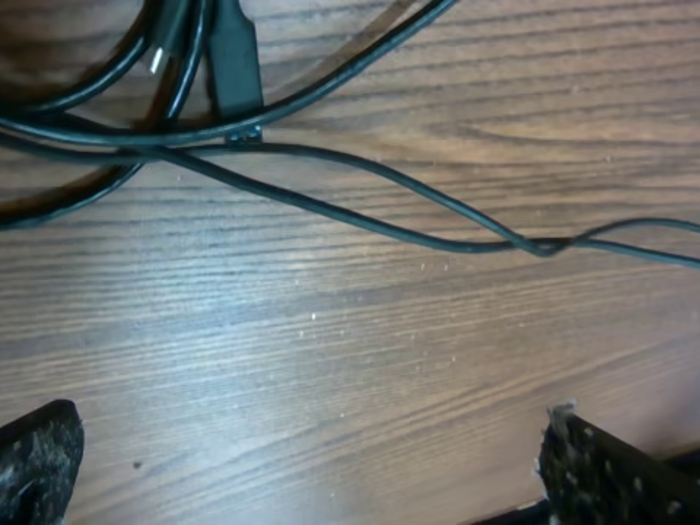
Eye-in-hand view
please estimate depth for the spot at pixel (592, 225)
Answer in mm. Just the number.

241

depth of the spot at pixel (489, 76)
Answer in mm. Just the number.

170

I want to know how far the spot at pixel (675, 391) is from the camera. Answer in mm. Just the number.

412

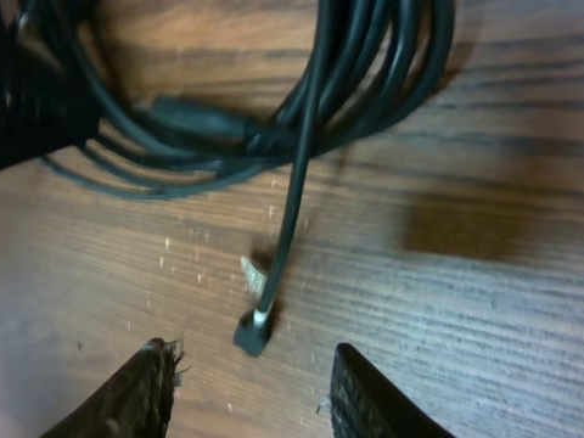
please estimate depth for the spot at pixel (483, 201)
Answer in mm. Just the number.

105

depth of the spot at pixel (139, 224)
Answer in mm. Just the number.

165

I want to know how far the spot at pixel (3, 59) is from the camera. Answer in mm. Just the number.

101

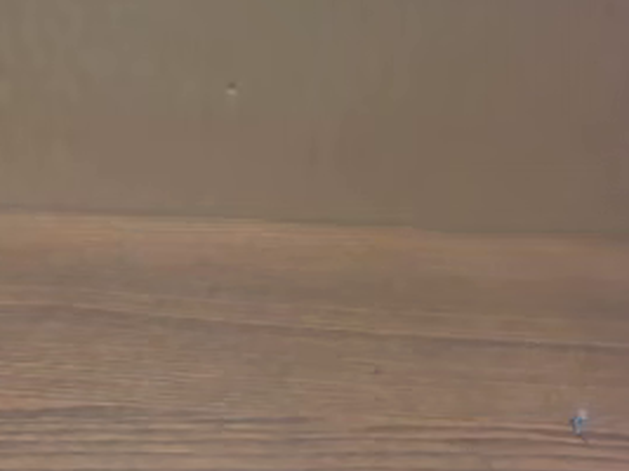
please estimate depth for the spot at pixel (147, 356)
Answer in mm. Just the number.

448

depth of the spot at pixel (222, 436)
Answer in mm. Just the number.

394

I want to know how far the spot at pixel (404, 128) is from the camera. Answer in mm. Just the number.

638

